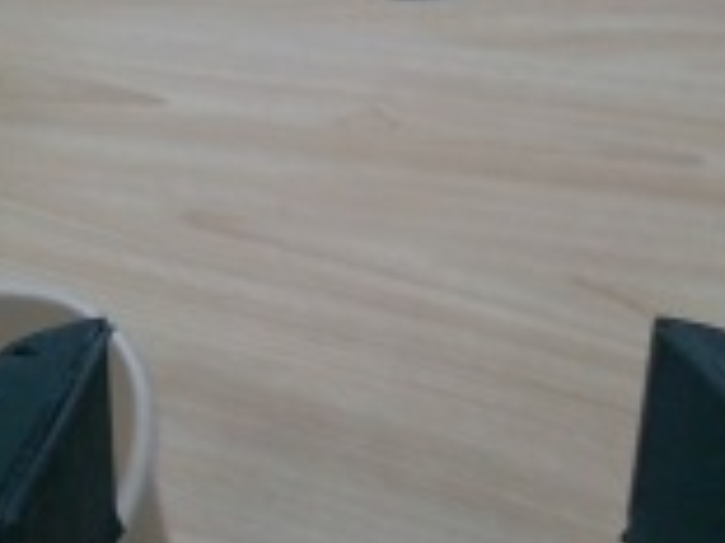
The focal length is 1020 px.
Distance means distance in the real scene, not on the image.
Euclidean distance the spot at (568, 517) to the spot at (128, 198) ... 17.2 centimeters.
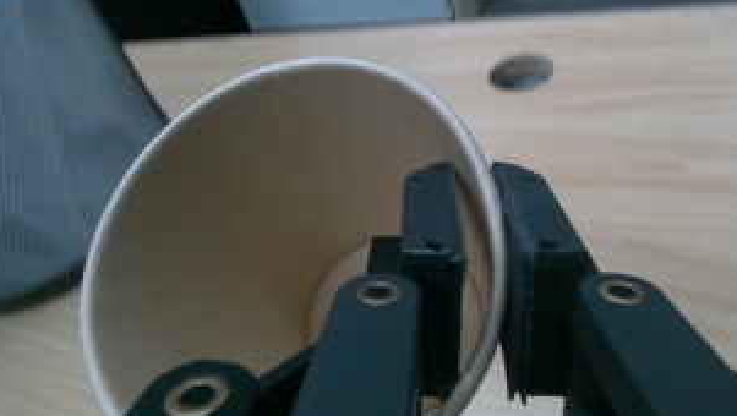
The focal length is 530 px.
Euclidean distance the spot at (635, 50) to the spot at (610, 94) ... 5.7 centimeters.
